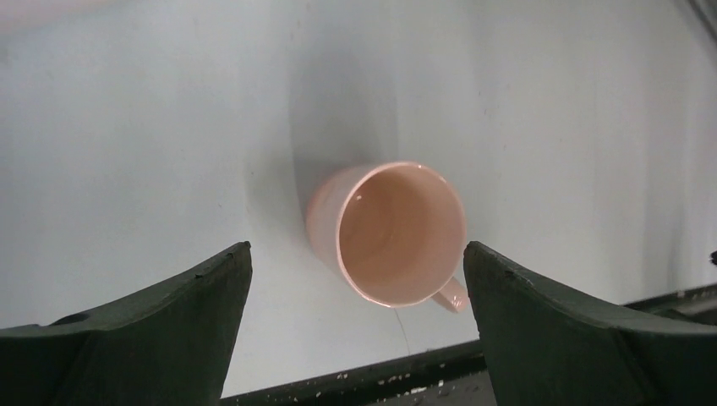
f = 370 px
> What's the lateral misalignment of the cup at column 384, row 211 relative to the jaws? Measure in cm.
Probably 2.1 centimetres right.
> Moving forward 20 centimetres along where it's aimed, does the hand stay short of the cup at column 384, row 211? Return a boolean.
false
